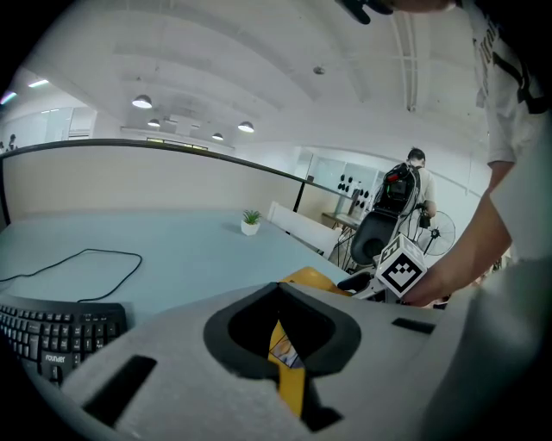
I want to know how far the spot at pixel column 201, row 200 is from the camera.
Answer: approx. 56.2 cm
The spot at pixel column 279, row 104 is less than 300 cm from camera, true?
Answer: no
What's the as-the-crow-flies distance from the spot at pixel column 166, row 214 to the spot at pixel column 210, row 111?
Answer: approx. 669.7 cm
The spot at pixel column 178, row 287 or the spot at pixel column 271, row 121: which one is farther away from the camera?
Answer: the spot at pixel column 271, row 121
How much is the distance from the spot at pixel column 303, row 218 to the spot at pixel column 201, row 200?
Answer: approx. 48.3 cm
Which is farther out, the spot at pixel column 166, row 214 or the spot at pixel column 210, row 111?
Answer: the spot at pixel column 210, row 111
